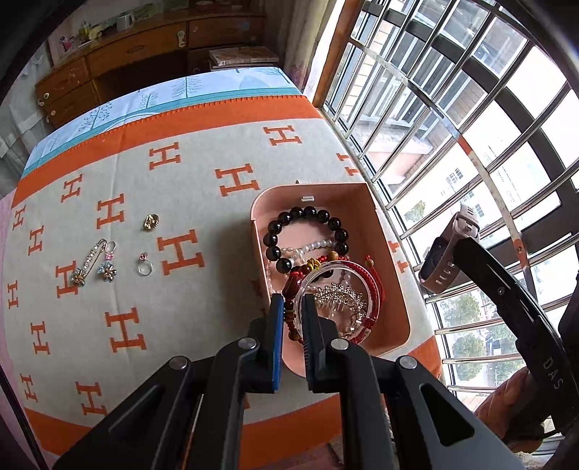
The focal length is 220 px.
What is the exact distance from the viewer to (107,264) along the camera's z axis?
0.191 meters

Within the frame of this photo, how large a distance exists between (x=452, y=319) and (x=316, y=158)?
66.0 cm

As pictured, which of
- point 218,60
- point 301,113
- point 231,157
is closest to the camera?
point 231,157

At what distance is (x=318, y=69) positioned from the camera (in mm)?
585

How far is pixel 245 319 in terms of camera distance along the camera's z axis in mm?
207

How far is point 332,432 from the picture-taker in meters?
0.173

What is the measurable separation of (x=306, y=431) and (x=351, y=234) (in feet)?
0.753

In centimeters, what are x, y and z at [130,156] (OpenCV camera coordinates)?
(-23.3, -13.1, 24.9)

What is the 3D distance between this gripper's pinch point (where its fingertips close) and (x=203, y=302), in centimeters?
11.4

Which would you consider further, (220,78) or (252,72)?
(252,72)

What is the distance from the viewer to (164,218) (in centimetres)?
22.8

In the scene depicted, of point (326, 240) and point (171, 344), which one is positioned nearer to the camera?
point (171, 344)

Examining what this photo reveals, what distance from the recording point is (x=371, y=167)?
0.789 meters

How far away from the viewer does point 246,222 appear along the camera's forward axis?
245mm

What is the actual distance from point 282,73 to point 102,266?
510mm

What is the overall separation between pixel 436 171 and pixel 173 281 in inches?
25.74

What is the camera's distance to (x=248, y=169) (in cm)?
27.2

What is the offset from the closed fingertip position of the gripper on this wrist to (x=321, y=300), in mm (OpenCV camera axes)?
(33, 20, 82)

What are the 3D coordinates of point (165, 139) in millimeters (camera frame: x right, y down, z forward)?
(-184, -159, 270)

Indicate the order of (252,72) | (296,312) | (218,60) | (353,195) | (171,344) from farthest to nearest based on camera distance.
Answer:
1. (218,60)
2. (252,72)
3. (353,195)
4. (171,344)
5. (296,312)

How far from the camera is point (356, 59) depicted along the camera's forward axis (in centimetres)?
62.3

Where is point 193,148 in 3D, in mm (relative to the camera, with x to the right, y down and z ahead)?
(-133, -136, 271)

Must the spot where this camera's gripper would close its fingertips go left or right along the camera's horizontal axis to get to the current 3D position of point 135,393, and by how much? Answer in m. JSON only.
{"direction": "left", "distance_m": 0.048}

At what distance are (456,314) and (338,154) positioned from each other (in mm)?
622

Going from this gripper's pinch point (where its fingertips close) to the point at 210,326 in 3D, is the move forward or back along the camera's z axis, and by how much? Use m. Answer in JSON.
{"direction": "forward", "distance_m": 0.067}

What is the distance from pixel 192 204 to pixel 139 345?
17.0 cm

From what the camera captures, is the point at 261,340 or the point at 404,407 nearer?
the point at 404,407
